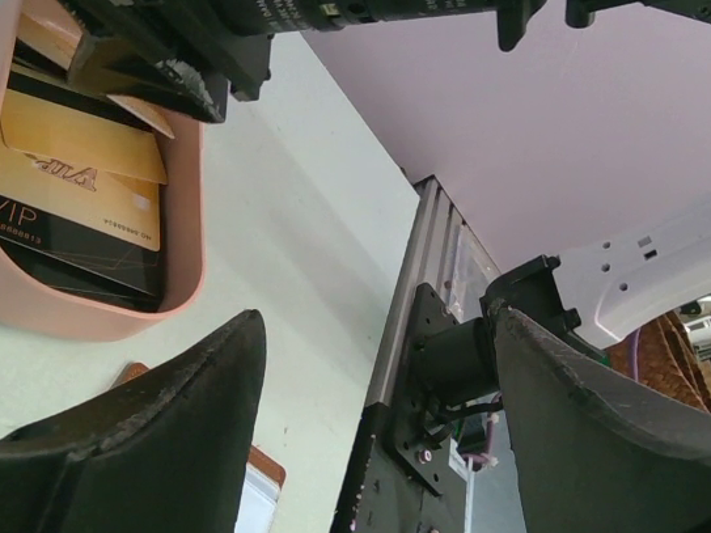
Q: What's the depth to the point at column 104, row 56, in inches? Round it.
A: 9 inches
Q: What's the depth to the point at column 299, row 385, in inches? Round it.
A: 14 inches
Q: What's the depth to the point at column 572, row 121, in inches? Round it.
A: 25 inches
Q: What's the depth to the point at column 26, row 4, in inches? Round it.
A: 11 inches
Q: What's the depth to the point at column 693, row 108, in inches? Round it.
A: 24 inches
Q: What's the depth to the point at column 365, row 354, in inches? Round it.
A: 17 inches
